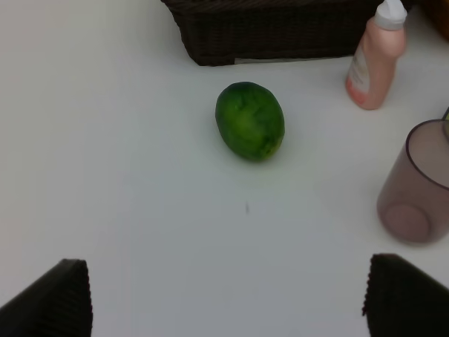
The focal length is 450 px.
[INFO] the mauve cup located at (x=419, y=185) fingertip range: 0.257 m
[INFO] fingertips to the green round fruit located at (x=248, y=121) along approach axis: 0.300 m
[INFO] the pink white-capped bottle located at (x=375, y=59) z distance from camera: 0.442 m
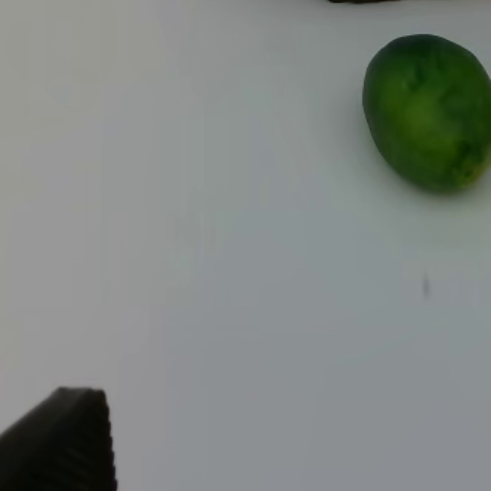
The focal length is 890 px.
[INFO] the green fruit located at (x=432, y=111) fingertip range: 0.306 m
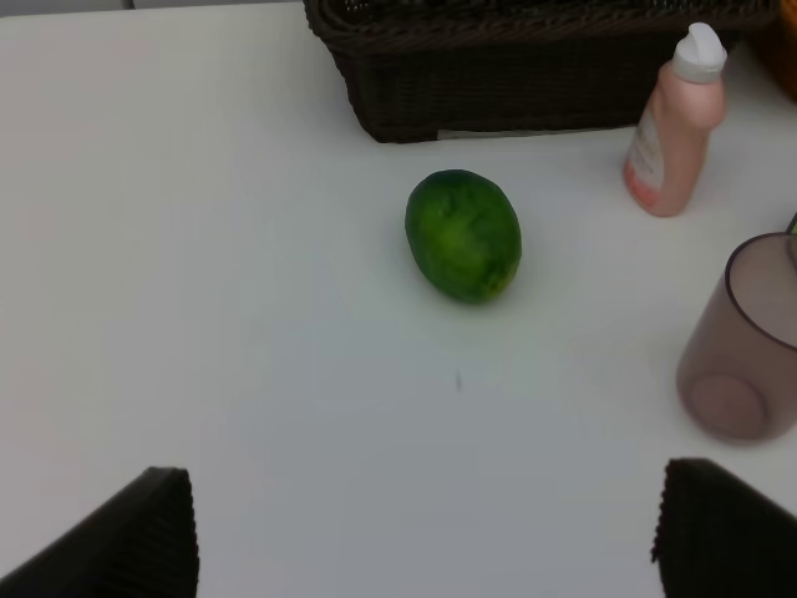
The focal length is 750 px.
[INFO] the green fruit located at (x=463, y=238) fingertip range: 0.305 m
